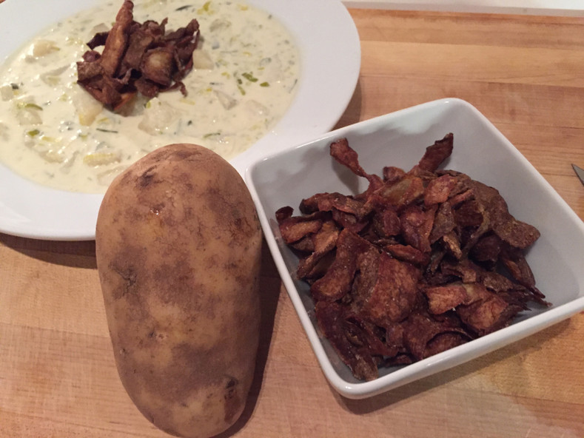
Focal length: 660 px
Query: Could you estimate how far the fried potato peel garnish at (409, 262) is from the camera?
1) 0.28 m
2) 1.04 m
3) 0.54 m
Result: 1) 0.28 m
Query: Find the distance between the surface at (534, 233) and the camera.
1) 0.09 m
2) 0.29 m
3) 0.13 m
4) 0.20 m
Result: 2) 0.29 m
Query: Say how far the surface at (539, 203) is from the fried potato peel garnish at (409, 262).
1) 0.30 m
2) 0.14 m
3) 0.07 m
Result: 3) 0.07 m
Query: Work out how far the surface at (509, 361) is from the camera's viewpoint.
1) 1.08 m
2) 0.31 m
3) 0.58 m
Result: 2) 0.31 m
